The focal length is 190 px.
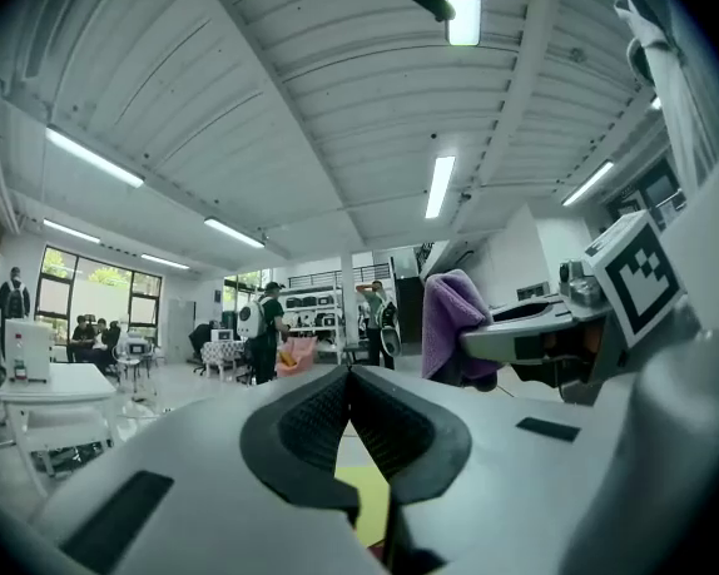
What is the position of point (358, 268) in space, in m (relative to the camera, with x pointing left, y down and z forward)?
(0.016, -0.543, 5.425)

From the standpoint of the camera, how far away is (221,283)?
16.804 feet

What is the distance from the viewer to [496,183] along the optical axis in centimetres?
244.3

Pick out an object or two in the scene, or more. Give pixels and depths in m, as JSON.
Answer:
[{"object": "cloth", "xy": [452, 326], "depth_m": 0.198}]

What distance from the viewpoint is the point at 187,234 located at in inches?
109.41

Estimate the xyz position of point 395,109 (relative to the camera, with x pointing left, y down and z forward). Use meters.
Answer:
(-0.386, -1.717, 1.384)

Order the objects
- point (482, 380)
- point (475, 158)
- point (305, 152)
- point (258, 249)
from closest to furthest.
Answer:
point (482, 380) < point (305, 152) < point (475, 158) < point (258, 249)

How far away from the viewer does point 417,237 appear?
420.1 centimetres

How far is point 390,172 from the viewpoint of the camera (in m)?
2.298

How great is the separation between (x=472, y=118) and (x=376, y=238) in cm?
307.1

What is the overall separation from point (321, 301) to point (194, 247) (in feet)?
10.498

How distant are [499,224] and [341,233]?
3773 millimetres

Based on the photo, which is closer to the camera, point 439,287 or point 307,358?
point 439,287

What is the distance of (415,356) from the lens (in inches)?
166.94

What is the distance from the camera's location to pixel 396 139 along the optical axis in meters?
1.764

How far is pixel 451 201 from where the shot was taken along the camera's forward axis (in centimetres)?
306.6

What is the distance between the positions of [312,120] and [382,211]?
6.758 feet

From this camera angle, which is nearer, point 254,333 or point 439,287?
point 439,287
